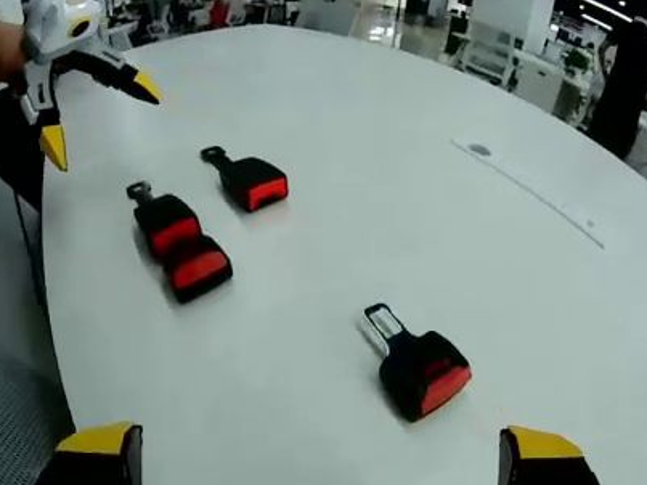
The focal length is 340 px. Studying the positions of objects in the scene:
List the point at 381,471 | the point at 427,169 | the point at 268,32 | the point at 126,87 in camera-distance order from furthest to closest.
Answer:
1. the point at 268,32
2. the point at 427,169
3. the point at 126,87
4. the point at 381,471

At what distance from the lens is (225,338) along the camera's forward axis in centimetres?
23.8

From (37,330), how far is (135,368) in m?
0.125

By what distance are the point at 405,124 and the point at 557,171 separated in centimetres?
30.1

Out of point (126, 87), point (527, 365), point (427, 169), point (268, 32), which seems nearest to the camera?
point (527, 365)

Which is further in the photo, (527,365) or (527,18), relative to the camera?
(527,18)

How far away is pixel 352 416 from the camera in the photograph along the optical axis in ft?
0.663

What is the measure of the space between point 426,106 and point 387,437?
0.631 meters

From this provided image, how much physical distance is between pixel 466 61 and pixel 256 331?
3536mm

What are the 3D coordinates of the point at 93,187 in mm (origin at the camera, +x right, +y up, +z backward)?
(-301, 79, -375)

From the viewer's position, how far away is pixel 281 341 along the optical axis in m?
0.240

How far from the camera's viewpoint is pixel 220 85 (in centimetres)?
66.7

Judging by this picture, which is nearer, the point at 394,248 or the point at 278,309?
the point at 278,309

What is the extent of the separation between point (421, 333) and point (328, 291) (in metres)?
0.083

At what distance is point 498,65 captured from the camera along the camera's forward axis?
262.5cm

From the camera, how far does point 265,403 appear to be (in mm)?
204

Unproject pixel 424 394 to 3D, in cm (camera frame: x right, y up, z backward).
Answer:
(6.4, -9.2, -19.0)

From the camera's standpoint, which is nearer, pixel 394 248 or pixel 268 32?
pixel 394 248

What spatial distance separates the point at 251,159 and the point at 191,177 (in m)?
0.084

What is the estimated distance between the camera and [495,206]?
396 mm

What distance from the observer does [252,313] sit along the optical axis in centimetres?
25.6

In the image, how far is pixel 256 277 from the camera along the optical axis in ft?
0.929

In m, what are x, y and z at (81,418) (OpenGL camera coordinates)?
(-0.172, -0.122, -0.173)
